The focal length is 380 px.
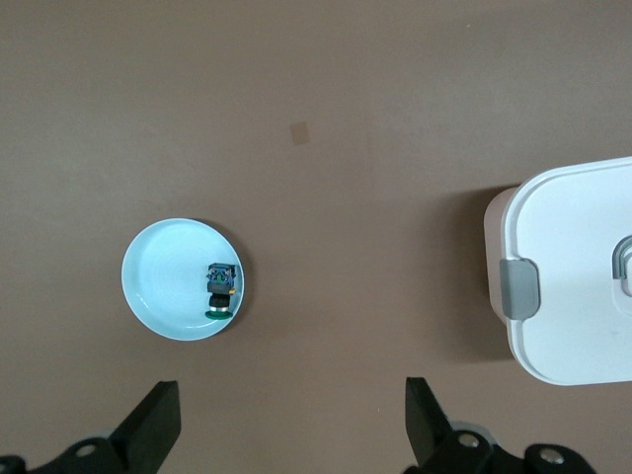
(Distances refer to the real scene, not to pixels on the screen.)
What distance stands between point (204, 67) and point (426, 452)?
55.4 centimetres

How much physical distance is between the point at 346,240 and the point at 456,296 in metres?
0.18

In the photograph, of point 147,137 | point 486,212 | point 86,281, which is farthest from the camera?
point 86,281

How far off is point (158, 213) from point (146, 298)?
0.436 feet

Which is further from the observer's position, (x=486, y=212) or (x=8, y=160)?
(x=8, y=160)

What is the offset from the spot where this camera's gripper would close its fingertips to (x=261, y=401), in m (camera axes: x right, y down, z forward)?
(-0.081, 0.190, 0.436)

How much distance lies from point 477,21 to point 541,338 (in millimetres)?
410

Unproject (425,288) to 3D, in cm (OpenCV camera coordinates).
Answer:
(15.5, 6.9, 55.9)

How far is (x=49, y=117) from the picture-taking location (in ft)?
1.83

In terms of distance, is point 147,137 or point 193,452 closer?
point 147,137

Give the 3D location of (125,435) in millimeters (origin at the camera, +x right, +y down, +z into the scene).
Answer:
(-58, 58, 114)

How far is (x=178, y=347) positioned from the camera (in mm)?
597

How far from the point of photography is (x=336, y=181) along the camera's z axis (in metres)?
0.55

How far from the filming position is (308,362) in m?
0.59

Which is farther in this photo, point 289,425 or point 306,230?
point 289,425

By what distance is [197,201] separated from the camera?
563 millimetres

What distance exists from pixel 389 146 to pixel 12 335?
661mm

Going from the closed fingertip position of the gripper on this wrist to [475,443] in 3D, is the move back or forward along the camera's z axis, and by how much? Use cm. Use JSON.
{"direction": "back", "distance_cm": 6.3}

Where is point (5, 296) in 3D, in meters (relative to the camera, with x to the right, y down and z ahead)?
(-0.498, 0.088, 0.602)

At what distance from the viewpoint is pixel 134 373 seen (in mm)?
608

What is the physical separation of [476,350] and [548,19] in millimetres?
464

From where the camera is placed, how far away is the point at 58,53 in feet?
1.79

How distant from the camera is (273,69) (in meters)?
0.53

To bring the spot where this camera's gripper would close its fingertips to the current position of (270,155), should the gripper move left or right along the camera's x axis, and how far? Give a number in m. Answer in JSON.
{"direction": "left", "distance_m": 0.060}

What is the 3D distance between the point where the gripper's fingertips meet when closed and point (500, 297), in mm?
342

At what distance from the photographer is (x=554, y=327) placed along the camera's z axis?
0.40 metres

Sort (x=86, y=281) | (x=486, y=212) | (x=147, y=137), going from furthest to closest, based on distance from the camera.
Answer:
(x=86, y=281)
(x=147, y=137)
(x=486, y=212)
